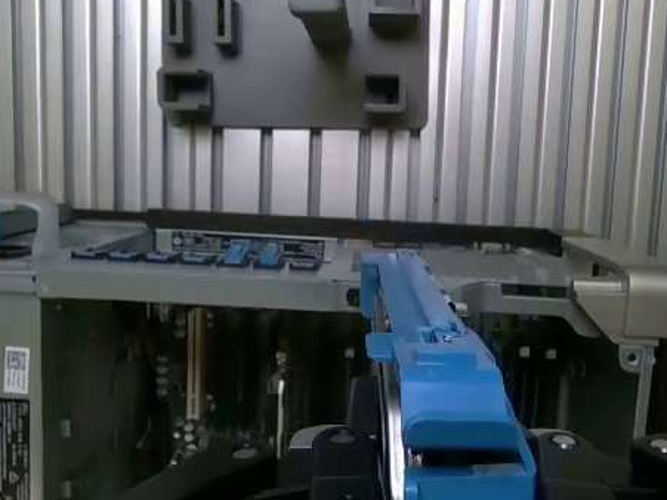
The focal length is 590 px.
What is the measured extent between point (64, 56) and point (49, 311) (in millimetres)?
236

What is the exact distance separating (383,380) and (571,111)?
0.392 metres

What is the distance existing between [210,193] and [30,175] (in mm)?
144

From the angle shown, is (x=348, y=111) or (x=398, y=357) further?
(x=348, y=111)

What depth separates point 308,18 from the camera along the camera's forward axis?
0.332 m

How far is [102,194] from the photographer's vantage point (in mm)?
478

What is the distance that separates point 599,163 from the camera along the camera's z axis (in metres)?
0.457

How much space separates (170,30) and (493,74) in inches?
9.83

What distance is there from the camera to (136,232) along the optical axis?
43.3 cm

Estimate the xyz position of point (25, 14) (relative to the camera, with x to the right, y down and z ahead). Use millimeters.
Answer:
(-241, -185, 464)

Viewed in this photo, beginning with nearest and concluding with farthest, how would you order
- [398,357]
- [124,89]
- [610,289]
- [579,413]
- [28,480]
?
1. [398,357]
2. [610,289]
3. [28,480]
4. [579,413]
5. [124,89]

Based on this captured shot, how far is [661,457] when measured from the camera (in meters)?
0.106

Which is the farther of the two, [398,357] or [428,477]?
[398,357]

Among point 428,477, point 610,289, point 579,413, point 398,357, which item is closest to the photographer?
point 428,477

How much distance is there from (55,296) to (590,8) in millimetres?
432

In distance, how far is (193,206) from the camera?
18.75 inches

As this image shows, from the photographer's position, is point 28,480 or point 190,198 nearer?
point 28,480

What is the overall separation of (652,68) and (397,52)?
207 mm

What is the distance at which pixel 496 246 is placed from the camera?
438 mm

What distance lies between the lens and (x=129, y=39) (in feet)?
1.515

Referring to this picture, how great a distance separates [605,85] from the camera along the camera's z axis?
0.450 m

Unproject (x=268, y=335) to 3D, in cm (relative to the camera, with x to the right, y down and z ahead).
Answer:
(-5.1, 6.6, 46.8)

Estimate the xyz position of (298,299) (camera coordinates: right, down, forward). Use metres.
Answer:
(-0.018, 0.025, 0.308)
